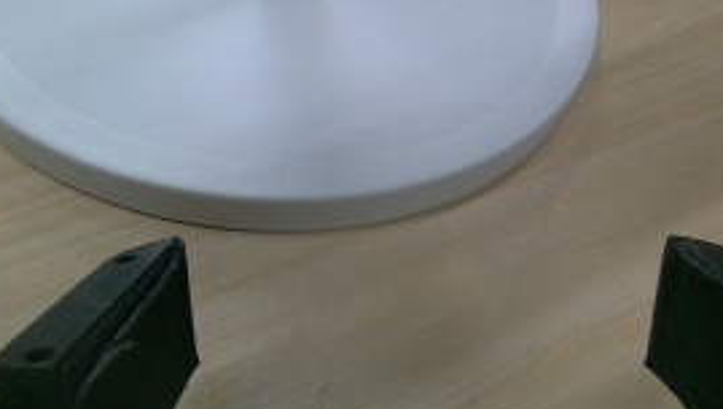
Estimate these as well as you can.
Estimate how far from the lens the spot at 692,294 is. Use a full sentence.
In this image, the depth of the spot at 692,294 is roughly 3.4 in.
Distance of the spot at 326,141 from the lens? Use a full sentence.
From the lens, the spot at 326,141 is about 5.7 in away.
Depth-wise, which is further back, the spot at 243,98 or the spot at 646,90? Use a full sentence.
Between the spot at 243,98 and the spot at 646,90, the object deeper in the scene is the spot at 646,90.
If I'm looking through this camera, how far away is the spot at 474,208? Use a full sentence.
The camera is separated from the spot at 474,208 by 6.0 in.
What's the depth of the spot at 167,84 in this frame? Use a full sentence.
Seen from the camera, the spot at 167,84 lies at a depth of 5.9 in.
How long would a straight line from the spot at 149,73 to the spot at 692,294 be? Use a full sentence.
The distance from the spot at 149,73 to the spot at 692,294 is 5.2 in.
For this image, determine the depth of the spot at 149,73. Use a full sentence.
The camera sees the spot at 149,73 at a depth of 6.0 in.
